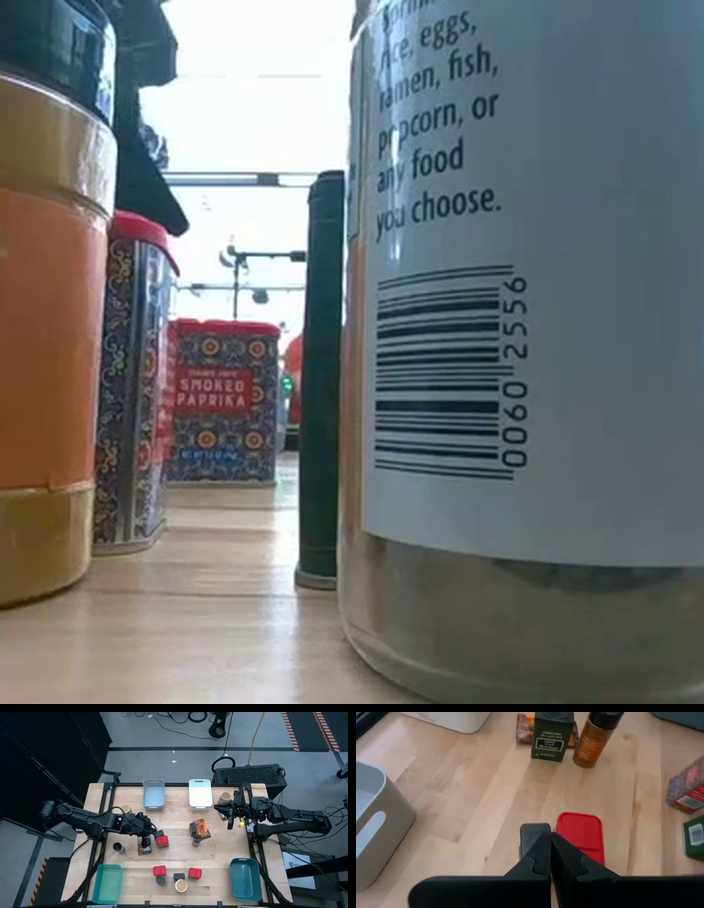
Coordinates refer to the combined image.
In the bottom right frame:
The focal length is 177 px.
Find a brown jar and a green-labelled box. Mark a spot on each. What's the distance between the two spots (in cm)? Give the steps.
Brown jar: at (594, 739), depth ≈ 26.4 cm
Green-labelled box: at (548, 736), depth ≈ 27.1 cm
Offset across the image ≈ 6.9 cm
Depth offset = 27.1 - 26.4 = 0.7 cm
Distance = sqrt(offset across the image^2 + depth offset^2) = sqrt(6.9^2 + 0.7^2) = 6.9 cm
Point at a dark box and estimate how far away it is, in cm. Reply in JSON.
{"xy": [534, 833], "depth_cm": 17.2}
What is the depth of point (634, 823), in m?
0.276
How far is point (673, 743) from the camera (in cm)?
36.3
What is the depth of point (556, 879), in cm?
8.3
